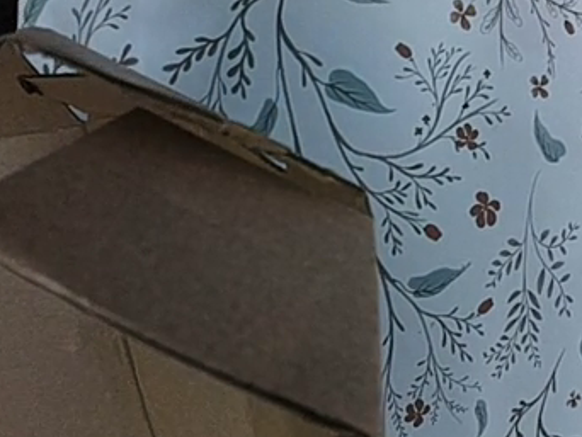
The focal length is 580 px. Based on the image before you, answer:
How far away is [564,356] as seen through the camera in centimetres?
28.8

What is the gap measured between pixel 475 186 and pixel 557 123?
5.8 cm

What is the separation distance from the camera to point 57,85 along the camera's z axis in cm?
18.6

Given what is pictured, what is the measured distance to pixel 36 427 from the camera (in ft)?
0.741

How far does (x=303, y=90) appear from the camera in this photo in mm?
238

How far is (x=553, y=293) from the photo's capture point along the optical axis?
0.921 ft

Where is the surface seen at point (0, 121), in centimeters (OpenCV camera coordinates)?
(-10.6, -3.3, 19.2)

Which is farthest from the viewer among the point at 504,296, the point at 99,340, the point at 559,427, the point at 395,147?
the point at 559,427

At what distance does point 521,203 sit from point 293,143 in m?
0.118

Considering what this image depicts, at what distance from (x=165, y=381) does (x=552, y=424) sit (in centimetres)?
21.5

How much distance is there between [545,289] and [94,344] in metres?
0.218

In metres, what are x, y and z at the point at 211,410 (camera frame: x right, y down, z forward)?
(-0.034, 0.079, 0.229)

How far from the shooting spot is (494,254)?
0.881 feet

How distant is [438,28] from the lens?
24.7 cm

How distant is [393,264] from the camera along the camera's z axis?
0.257 m

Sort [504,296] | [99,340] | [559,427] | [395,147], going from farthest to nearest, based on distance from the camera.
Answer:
[559,427] → [504,296] → [395,147] → [99,340]

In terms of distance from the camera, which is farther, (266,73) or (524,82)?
(524,82)

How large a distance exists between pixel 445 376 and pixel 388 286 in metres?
0.059

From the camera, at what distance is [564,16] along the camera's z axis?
0.261m

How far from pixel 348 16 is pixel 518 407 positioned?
21.9cm

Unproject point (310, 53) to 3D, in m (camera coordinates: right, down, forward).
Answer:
(0.007, -0.069, 0.236)

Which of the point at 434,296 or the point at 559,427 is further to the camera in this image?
the point at 559,427

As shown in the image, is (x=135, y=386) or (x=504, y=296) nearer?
(x=135, y=386)
